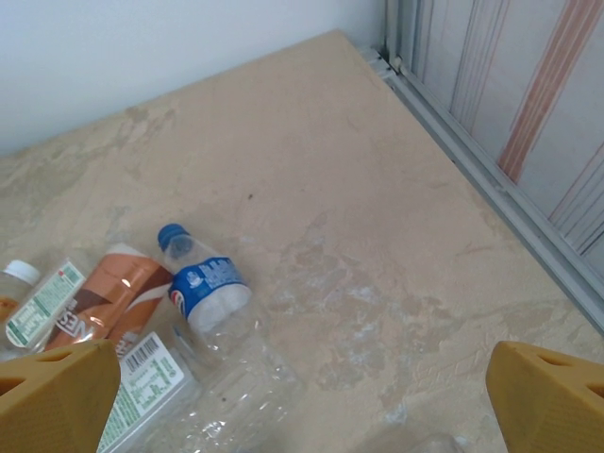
Prompt: To get closer to the blue label at (195, 282), which way should the gripper slide sideways in the camera's view, left or right?
Response: Left.

Prompt: If this photo were printed as a transparency, would the blue label at (195, 282) appear on the left or right when viewed face-up?
Response: Left.

